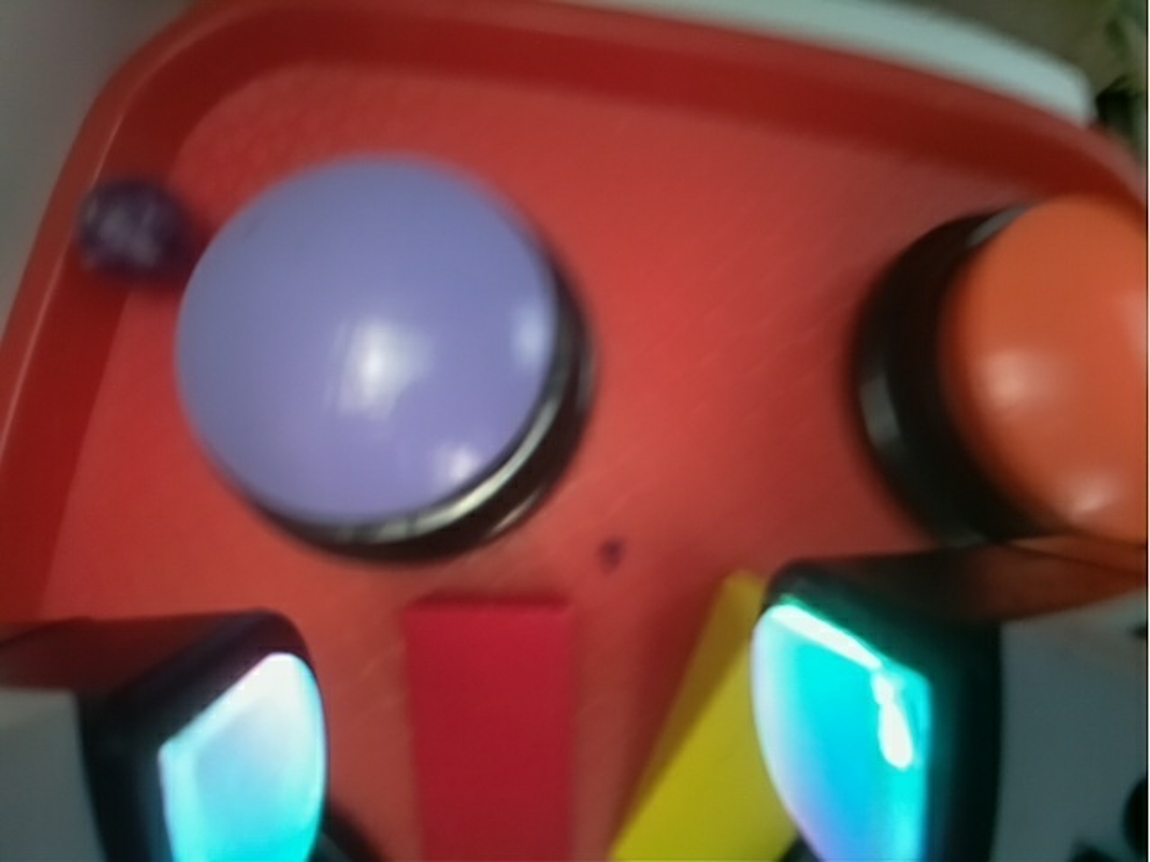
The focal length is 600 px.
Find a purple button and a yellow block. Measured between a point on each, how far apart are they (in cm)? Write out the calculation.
Purple button: at (369, 315), depth ~ 10.3 cm
Yellow block: at (708, 803), depth ~ 11.1 cm
Difference across the image ~ 11.1 cm
Depth difference = 11.1 - 10.3 = 0.8 cm
Distance = sqrt(difference across the image**2 + depth difference**2) = sqrt(11.1**2 + 0.8**2) = 11.1 cm
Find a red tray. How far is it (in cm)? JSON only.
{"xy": [725, 184], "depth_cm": 14.8}
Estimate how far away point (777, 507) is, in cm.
13.4
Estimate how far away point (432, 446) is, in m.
0.103
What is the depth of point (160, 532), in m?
0.136
